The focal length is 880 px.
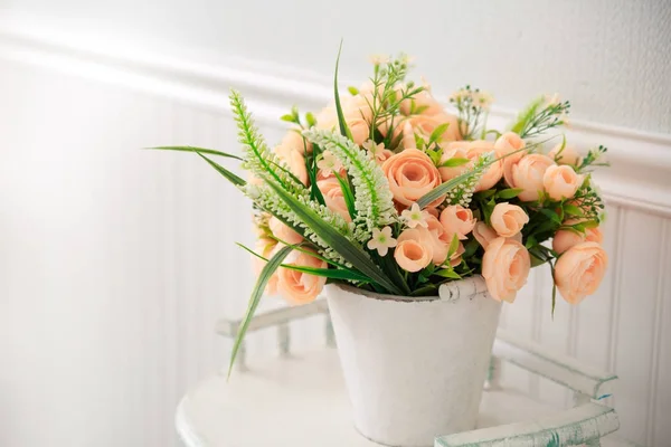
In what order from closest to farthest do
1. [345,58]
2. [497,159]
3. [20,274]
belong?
[497,159]
[345,58]
[20,274]

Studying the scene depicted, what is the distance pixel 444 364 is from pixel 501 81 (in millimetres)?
468

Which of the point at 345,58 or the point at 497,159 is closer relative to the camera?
the point at 497,159

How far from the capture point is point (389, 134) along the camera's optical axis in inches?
36.3

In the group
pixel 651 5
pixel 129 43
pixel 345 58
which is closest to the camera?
pixel 651 5

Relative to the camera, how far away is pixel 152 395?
1866 mm

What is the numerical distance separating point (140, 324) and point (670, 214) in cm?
119

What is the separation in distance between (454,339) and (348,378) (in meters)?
0.14

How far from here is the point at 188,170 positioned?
1702 mm

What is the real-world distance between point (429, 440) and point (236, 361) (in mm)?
324

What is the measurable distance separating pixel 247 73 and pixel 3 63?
0.87 metres

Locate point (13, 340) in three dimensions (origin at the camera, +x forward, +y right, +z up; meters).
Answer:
(2.23, -0.81, -0.30)

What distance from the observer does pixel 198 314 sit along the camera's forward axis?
5.74ft

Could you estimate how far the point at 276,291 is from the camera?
0.93 m

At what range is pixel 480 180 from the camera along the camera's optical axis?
852mm

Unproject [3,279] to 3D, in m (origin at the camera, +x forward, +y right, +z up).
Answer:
(2.22, -0.83, -0.14)

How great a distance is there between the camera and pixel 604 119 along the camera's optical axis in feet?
3.61

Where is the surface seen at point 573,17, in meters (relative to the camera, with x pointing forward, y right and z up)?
(1.11, 0.30, 0.26)

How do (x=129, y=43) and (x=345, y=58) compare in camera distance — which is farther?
(x=129, y=43)

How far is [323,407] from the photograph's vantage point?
1.04m

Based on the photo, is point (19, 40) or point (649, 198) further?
point (19, 40)

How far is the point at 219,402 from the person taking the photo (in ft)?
3.42

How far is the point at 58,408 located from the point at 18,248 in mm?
403
